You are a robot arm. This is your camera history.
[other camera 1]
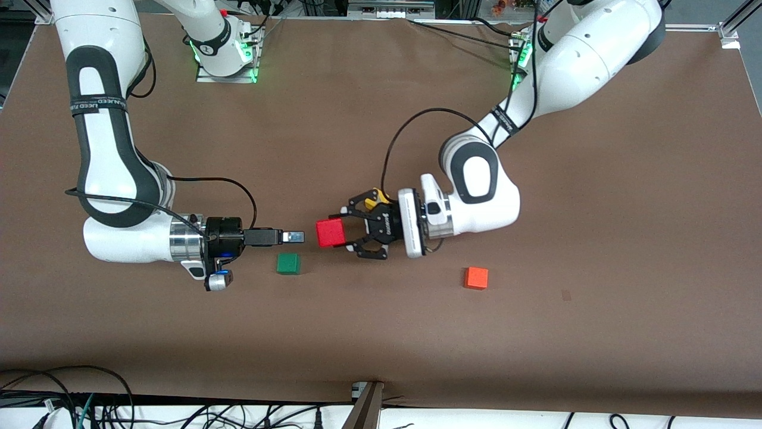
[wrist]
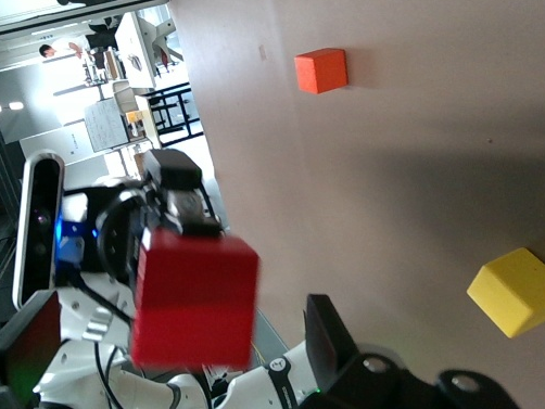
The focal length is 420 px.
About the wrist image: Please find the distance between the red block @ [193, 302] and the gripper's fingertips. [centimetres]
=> 5.5 centimetres
